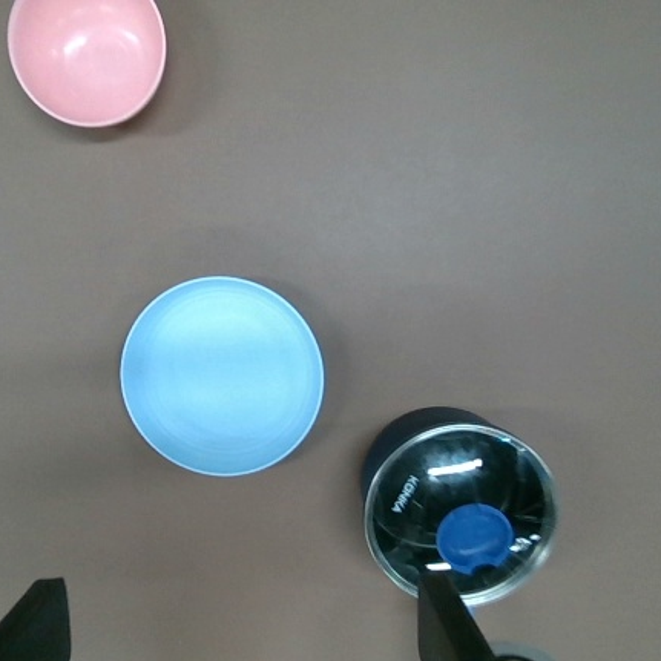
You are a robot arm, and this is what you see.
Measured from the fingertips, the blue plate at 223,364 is 0.45 m away.
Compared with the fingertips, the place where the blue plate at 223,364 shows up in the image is higher.
